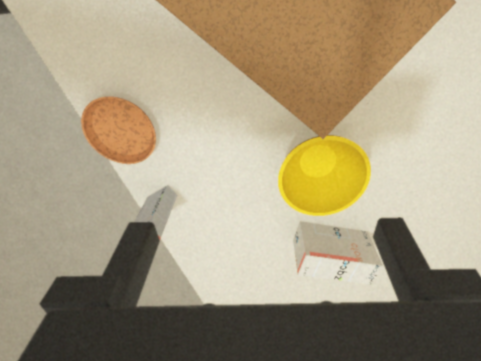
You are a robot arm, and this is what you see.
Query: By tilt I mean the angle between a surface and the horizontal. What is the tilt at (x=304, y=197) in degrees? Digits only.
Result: 60
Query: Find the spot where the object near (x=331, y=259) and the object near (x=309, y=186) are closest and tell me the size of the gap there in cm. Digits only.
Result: 4
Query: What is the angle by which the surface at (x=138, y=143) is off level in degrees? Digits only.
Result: 0
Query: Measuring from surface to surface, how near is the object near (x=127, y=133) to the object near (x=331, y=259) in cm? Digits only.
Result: 19
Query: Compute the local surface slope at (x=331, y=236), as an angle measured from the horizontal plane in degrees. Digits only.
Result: 90
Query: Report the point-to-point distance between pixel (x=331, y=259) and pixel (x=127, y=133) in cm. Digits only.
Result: 25
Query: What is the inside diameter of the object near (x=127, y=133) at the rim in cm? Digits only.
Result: 6
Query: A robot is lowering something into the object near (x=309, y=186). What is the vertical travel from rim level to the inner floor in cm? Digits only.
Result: 4
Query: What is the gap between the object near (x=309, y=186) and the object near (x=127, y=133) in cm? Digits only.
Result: 13
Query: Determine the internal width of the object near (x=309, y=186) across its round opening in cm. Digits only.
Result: 8
